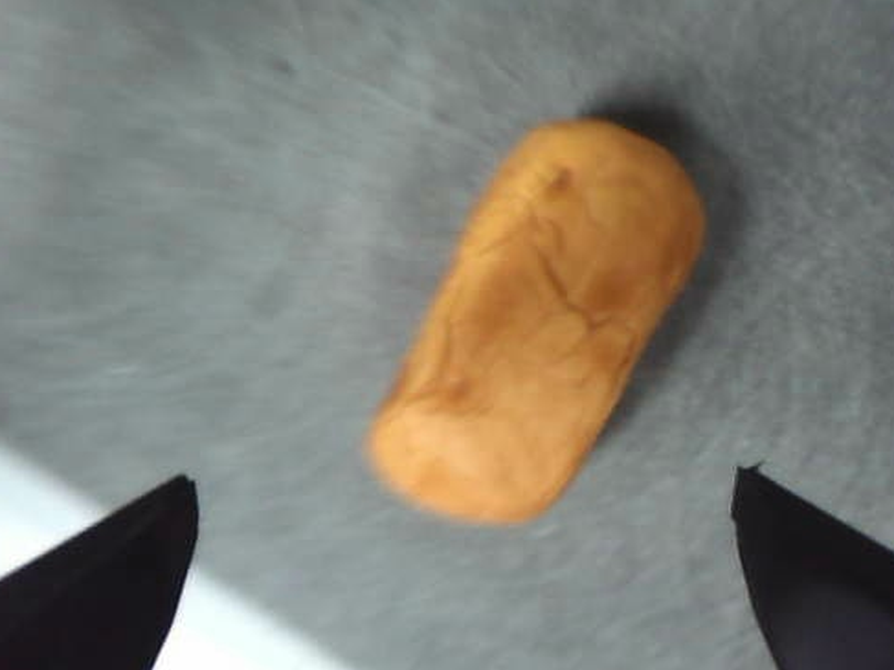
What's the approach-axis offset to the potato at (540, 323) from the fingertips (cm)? 4.5
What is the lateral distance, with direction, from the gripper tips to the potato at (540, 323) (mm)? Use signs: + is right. 14
